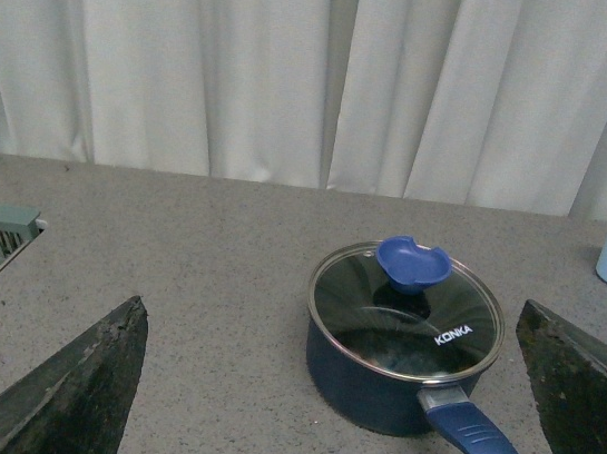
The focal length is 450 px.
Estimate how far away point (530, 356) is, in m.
0.09
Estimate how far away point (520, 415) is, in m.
0.40
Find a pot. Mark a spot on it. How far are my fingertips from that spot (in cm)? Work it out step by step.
Where the fingertips would meet: at (333, 312), depth: about 10.2 cm
Pot: at (398, 358), depth: about 33.6 cm
Forward = object depth - fingertip depth = 33.6 - 10.2 = 23.4 cm
Right of the fingertips: about 7.3 cm
Down from the fingertips: about 7.8 cm
Total distance = sqrt(forward^2 + right^2 + down^2) = sqrt(23.4^2 + 7.3^2 + 7.8^2) = 25.7 cm
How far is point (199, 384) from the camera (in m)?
0.40
